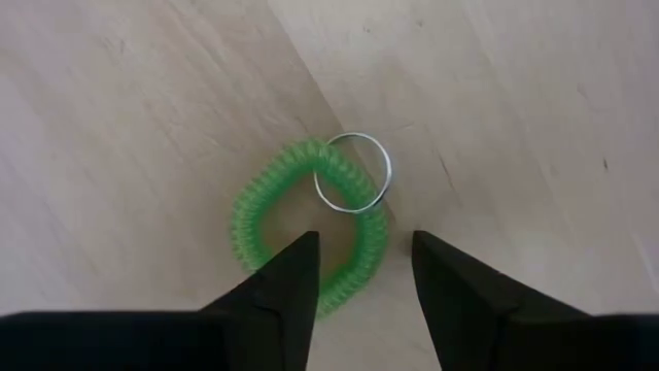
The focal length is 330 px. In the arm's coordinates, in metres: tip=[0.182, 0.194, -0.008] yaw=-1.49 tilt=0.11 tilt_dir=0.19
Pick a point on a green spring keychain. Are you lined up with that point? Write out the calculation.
Green spring keychain: at (270, 229)
Where the gripper would land: (362, 243)
Offset right in the picture ≈ -0.029 m
Offset up in the picture ≈ 0.007 m
Picture right, in the arm's axes = (cos(yaw), sin(yaw)) = (cos(-1.49), sin(-1.49)) = (0.081, -0.997)
Picture up, in the arm's axes = (-sin(yaw), cos(yaw)) = (0.997, 0.081)
Move = offset right × picture right + offset up × picture up = -0.029 × (0.081, -0.997) + 0.007 × (0.997, 0.081) = (0.005, 0.029) m
Target = tip + move = (0.182, 0.194) + (0.005, 0.029) = (0.187, 0.223) m
Distance to move = √(0.005² + 0.029²) = 0.029 m
Lined up (within 0.02 m)? 0.029 ≥ 0.02, so no
